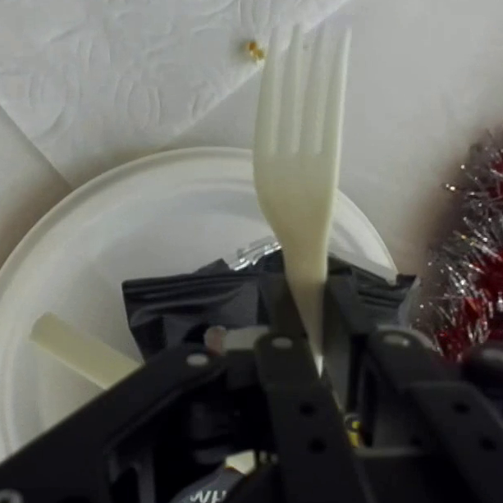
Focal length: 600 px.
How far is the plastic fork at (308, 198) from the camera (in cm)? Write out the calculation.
True size ≈ 2.3 cm
Endpoints: (257, 194), (336, 201)
Size in pixels = √((336 − 257)² + (201 − 194)²) = 79 px
Depth = focal length × true size / size in pixels = 600 × 2.3 / 79 = 17.5 cm
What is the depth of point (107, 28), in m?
0.268
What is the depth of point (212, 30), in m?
0.281
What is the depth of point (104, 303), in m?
0.287
